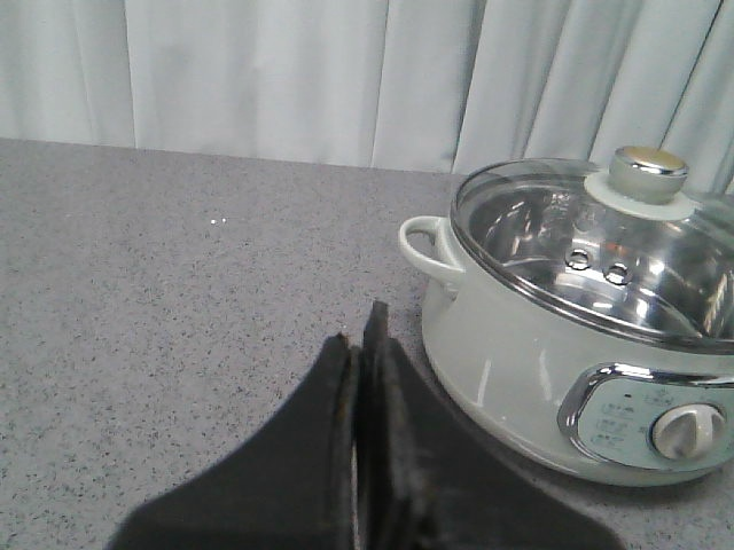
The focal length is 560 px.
1. How far would I have to move to get from the spot at pixel x=531, y=97 to the spot at pixel x=430, y=99 in a straight line (cm)? Round it. Digits only.
14
2. Please tell me the depth of the spot at pixel x=470, y=96 as seen from the camera. Use cm. Round it. Digits only.
73
3. distance camera the spot at pixel x=531, y=97
Use cm. Round it. Digits only.
75
4. Which is further off, the spot at pixel x=122, y=430 or the spot at pixel x=430, y=99?
spot at pixel x=430, y=99
